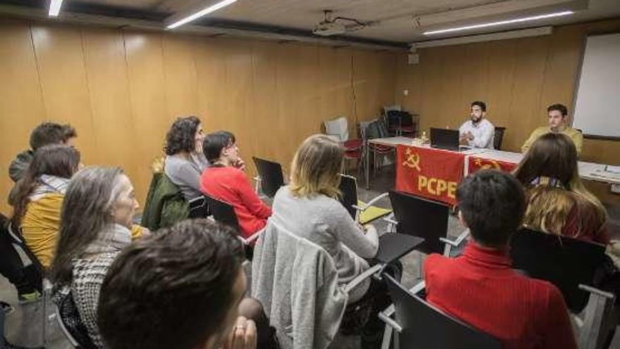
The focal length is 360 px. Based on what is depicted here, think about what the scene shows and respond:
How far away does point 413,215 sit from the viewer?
90.0 inches

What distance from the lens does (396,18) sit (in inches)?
177

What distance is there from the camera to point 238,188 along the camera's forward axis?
227 cm

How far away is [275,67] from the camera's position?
219 inches

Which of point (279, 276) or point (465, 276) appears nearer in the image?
point (465, 276)

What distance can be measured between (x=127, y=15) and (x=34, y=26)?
0.86 metres

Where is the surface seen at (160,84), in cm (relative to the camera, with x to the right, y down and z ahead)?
(-186, -113, 447)

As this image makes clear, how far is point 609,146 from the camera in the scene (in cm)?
489

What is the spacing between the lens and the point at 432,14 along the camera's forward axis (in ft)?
14.0

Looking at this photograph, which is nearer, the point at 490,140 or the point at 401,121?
the point at 490,140

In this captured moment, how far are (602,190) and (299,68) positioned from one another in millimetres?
4758

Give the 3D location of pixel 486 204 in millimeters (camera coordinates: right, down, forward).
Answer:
(550, 94, 1113)

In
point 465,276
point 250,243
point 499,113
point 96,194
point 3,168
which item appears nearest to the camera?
point 465,276

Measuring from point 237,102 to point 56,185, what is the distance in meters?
3.58

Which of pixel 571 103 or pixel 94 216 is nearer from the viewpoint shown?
pixel 94 216

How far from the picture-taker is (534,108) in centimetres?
564

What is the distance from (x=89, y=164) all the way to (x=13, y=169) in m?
1.34

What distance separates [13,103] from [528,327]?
451 cm

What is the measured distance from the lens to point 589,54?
193 inches

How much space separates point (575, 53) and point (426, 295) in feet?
18.2

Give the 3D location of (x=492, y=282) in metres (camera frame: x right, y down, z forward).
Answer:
(0.52, 0.31, 1.02)

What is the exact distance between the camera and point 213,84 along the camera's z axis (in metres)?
4.93

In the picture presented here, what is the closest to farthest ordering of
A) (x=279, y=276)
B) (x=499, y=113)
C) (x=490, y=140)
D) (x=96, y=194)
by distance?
(x=96, y=194), (x=279, y=276), (x=490, y=140), (x=499, y=113)
